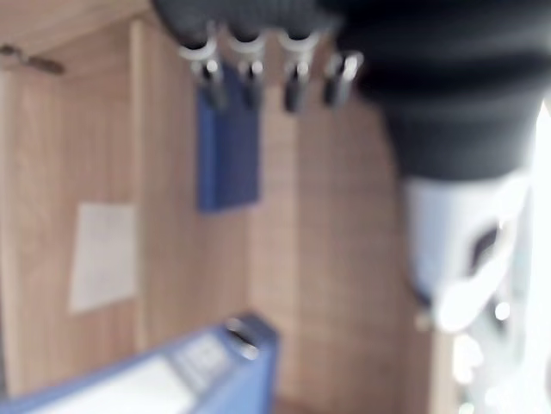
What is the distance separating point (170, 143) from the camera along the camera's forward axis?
39.7 centimetres

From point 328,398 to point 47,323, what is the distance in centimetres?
56.2

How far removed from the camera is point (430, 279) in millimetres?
77

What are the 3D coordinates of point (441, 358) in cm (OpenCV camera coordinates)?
(12.8, 10.9, 21.8)

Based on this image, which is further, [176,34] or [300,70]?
[300,70]

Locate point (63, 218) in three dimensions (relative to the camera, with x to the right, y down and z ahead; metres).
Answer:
(-0.443, -0.010, 0.544)

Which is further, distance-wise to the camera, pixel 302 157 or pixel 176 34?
pixel 302 157

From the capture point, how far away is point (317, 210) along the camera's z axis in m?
0.566

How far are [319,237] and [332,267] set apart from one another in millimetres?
67

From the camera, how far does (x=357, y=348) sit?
51.4cm

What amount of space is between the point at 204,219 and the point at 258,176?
0.597 feet

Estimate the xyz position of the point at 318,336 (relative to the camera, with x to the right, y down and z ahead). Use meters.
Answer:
(0.077, 0.235, 0.557)

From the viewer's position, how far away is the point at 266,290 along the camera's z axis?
0.621 metres

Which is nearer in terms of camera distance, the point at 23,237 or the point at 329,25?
the point at 329,25

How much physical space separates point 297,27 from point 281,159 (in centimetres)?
54.5

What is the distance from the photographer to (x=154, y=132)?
1.207 ft

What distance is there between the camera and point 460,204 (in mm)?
63

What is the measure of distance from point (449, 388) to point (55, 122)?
2.450 feet

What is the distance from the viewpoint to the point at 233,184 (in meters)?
0.525

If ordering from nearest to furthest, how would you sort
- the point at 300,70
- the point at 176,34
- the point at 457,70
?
the point at 457,70, the point at 176,34, the point at 300,70

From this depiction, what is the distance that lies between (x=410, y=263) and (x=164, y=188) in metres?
0.389

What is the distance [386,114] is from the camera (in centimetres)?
6.3

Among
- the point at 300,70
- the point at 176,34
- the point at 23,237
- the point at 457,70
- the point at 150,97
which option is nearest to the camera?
the point at 457,70
